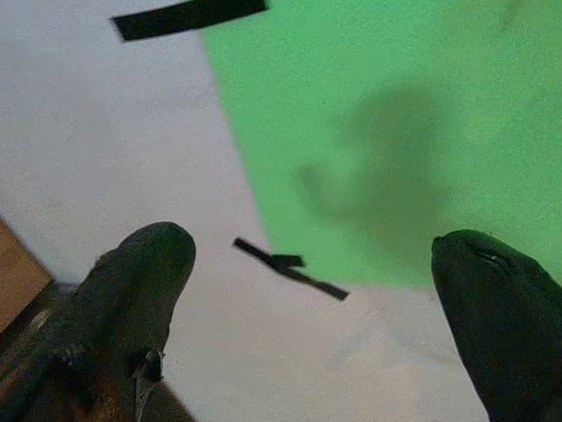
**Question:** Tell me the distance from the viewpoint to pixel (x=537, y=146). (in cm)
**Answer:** Approximately 23.8 cm.

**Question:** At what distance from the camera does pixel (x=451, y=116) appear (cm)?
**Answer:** The depth is 24.2 cm.

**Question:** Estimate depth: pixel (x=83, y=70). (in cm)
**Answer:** About 29.5 cm from the camera.

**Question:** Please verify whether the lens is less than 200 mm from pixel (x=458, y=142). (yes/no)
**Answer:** No

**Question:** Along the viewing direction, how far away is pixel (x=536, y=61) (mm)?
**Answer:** About 210 mm.

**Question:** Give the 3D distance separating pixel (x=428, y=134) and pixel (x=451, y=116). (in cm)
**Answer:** 1.8 cm or so.

